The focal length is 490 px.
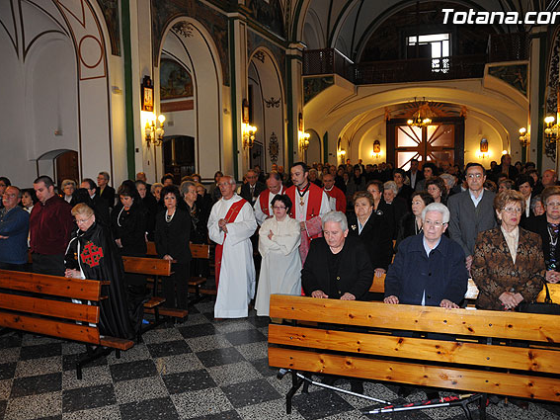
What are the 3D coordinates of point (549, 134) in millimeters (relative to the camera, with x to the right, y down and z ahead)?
(7555, -2104, 13914)

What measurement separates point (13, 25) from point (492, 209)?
36.9ft

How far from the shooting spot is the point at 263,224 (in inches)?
216

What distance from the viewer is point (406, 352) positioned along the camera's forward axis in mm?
3404

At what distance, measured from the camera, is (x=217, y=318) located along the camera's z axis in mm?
5705

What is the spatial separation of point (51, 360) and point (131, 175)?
5843mm

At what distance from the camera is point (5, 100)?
37.8 ft

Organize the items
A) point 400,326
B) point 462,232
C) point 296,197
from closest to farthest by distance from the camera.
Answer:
1. point 400,326
2. point 462,232
3. point 296,197

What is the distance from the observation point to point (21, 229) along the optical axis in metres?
5.45

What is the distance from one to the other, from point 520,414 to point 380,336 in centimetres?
115

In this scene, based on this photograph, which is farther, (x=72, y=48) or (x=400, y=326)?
(x=72, y=48)

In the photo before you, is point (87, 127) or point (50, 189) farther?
point (87, 127)

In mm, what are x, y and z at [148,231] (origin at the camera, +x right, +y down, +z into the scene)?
(-1948, 322, 7234)

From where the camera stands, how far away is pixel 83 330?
14.0ft

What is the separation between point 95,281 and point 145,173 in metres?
6.11

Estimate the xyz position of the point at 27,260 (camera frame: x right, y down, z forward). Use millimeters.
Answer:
(-2980, 594, 5719)

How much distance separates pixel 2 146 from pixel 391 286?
35.8 ft

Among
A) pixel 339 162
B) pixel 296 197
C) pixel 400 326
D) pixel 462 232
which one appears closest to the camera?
pixel 400 326

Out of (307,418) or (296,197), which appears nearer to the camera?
(307,418)

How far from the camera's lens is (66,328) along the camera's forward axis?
14.4 ft

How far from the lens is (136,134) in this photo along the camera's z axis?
32.5ft

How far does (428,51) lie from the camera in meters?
23.4

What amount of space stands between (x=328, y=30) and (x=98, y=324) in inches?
715
